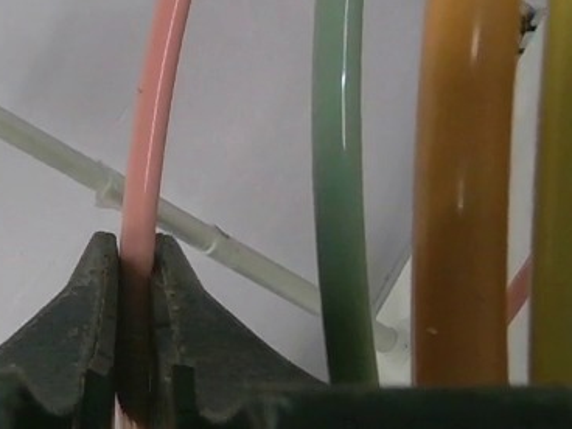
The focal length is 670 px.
- depth excess of point (269, 339) over point (561, 415): 76.2 cm
- point (173, 296) behind point (569, 78) (depth): 2.7 cm
- point (226, 327) depth estimate: 9.2 cm
- point (34, 52) distance from lens: 61.5 cm
